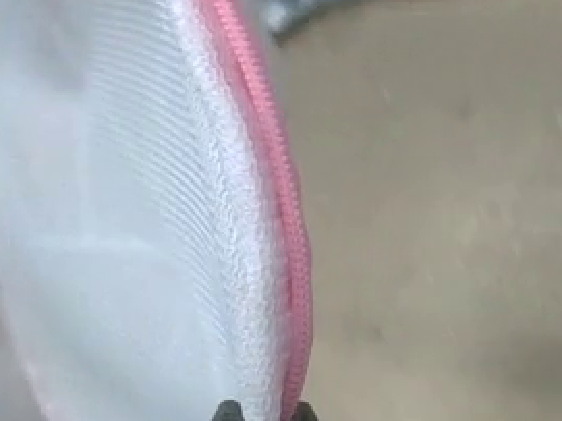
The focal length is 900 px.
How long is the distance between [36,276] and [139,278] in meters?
0.04

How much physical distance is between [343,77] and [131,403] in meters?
0.37

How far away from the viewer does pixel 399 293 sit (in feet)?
1.52

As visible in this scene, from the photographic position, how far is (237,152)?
0.12 meters

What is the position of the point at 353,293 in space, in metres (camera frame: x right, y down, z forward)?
(0.038, 0.045, 0.479)

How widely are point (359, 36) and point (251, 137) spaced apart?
0.44 m

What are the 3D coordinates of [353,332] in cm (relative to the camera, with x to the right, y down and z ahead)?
(3.8, 6.5, 47.0)

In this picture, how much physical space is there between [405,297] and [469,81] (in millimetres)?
120

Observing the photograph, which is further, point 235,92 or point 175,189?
point 175,189

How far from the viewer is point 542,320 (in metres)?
0.41

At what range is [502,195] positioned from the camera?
45.1 cm

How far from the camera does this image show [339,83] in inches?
21.23

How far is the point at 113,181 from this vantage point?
191mm

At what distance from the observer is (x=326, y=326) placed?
0.48 m

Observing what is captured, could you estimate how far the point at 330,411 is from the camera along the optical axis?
45.9 centimetres

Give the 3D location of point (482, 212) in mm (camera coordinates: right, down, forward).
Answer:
(100, 2, 453)

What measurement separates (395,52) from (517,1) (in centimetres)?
7.2

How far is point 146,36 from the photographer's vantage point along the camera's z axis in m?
0.16

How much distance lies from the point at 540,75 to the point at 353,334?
161 mm
